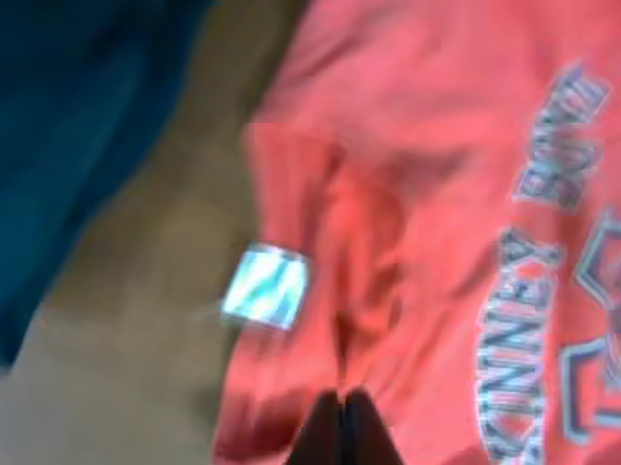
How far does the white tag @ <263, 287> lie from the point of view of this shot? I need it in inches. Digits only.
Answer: 9.2
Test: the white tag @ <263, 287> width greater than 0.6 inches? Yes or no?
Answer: Yes.
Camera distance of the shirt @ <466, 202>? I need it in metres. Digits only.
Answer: 0.263
